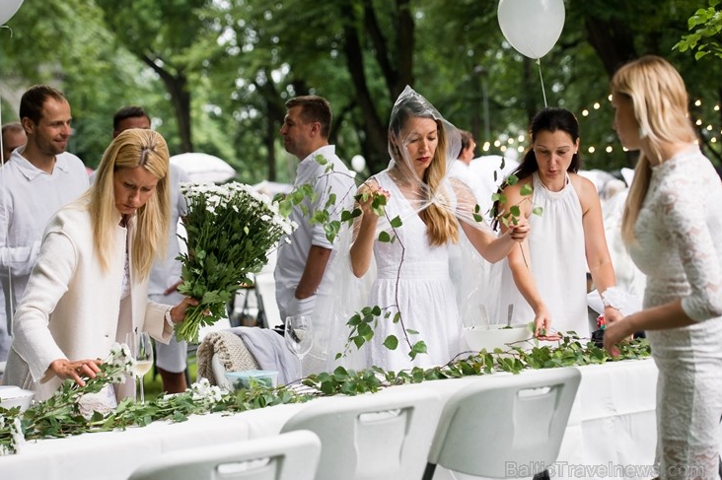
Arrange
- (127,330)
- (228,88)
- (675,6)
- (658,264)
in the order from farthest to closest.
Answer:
(228,88) > (675,6) > (127,330) > (658,264)

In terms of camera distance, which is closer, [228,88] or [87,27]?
[228,88]

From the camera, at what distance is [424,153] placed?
4.00 meters

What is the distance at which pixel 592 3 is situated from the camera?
502 inches

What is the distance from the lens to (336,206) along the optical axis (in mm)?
4946

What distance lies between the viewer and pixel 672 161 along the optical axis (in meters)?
2.56

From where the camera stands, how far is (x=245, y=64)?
17.0 meters

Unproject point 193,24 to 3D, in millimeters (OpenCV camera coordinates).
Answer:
(-3576, -4621, 21789)

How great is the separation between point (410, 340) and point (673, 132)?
66.4 inches

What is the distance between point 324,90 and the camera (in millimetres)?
22238

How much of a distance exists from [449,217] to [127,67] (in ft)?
83.7

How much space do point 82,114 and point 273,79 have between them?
534 cm

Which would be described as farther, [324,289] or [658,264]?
[324,289]

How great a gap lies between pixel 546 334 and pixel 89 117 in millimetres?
27845

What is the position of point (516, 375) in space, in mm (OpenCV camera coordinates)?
(482, 419, 3157)

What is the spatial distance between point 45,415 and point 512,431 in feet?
4.38

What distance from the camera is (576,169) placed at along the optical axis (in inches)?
184

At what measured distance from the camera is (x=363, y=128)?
23987mm

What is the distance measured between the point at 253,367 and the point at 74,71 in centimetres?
1918

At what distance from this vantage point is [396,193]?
4078 millimetres

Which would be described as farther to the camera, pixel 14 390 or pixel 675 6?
pixel 675 6

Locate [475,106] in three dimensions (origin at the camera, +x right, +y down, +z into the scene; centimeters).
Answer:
(242, -280, 2141)

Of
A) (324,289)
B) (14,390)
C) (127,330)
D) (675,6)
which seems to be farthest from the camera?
(675,6)
